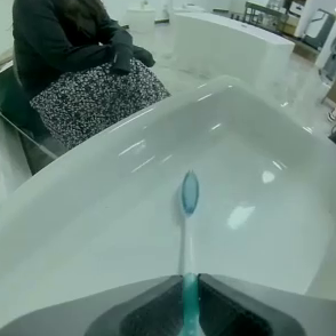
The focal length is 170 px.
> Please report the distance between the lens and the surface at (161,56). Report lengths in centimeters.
236.1
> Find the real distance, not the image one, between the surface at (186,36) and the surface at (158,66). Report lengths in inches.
20.7
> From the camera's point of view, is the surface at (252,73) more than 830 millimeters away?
Yes.
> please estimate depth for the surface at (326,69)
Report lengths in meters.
2.752
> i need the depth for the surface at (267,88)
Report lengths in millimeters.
1917
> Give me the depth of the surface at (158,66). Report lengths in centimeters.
213.6
